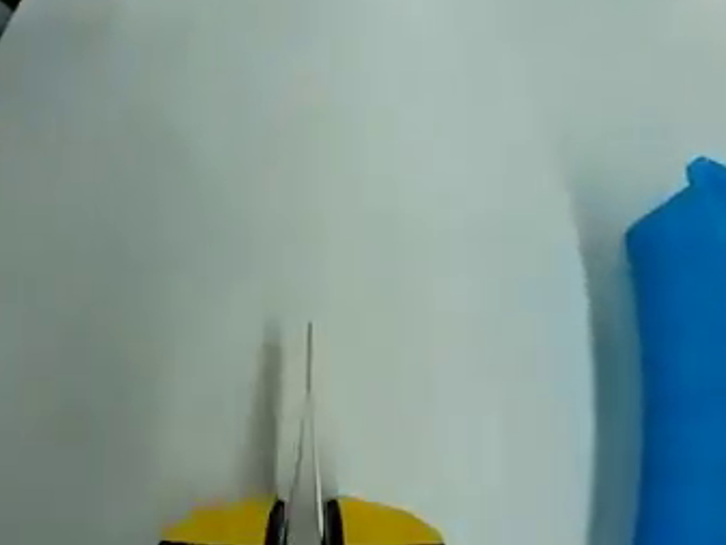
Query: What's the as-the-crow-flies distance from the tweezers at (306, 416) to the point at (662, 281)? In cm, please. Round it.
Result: About 14 centimetres
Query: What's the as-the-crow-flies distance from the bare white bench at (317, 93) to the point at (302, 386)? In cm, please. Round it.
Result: About 11 centimetres
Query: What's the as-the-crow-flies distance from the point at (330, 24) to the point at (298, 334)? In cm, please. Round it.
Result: About 13 centimetres
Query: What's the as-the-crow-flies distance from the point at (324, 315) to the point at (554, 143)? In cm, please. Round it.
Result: About 13 centimetres
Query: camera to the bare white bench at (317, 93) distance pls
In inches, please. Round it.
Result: About 6 inches
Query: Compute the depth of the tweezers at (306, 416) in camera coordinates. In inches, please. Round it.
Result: About 5 inches
